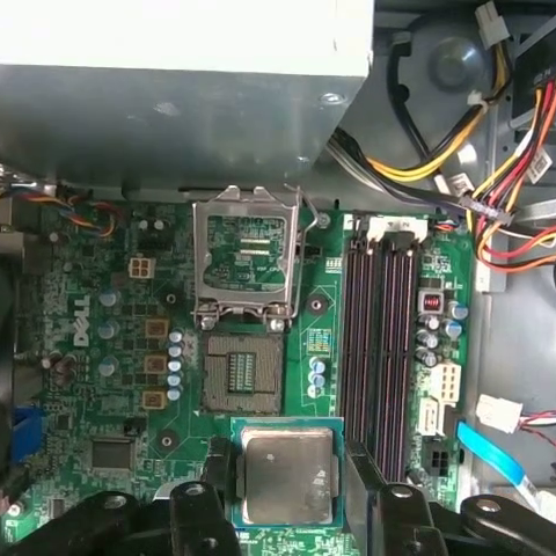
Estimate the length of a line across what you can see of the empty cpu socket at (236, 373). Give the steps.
True size ~ 4.0 cm
Edges: (204, 372), (281, 375)
Size in pixels = sqrt((281 - 204)**2 + (375 - 372)**2) = 77 px
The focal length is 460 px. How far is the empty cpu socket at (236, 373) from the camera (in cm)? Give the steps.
Distance from the camera = focal length * true size / size in pixels = 460 * 4.0 / 77 = 23.9 cm
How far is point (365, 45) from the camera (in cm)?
9.4
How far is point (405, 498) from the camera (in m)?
0.11
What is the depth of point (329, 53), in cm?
9.4
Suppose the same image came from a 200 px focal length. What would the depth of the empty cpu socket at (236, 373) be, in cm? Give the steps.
Distance from the camera = focal length * true size / size in pixels = 200 * 4.0 / 77 = 10.4 cm
